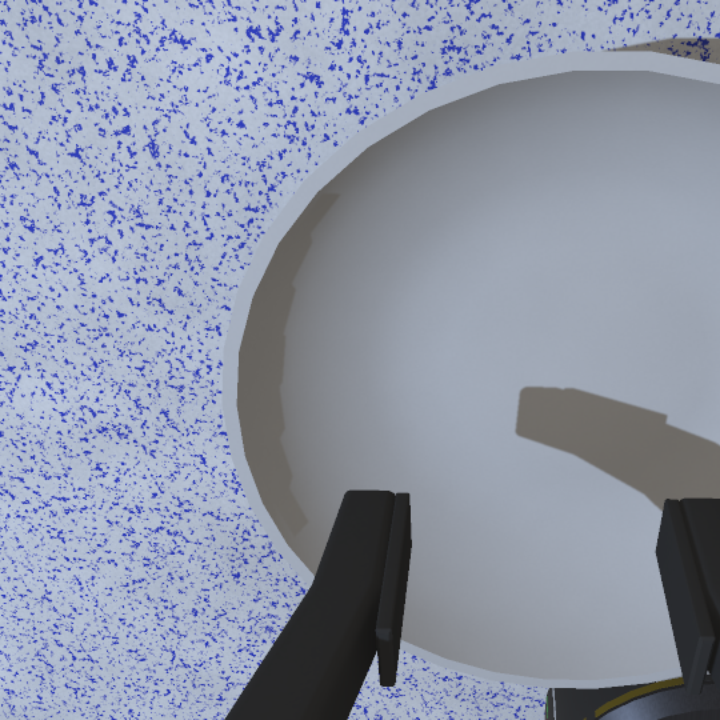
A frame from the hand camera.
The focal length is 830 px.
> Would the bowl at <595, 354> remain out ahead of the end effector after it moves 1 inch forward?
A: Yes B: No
A
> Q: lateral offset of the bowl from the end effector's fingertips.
Right: 0.6 inches.
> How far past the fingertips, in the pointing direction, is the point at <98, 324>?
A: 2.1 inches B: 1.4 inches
A
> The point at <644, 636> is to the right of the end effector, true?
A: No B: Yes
B
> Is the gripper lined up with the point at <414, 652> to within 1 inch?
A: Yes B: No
B
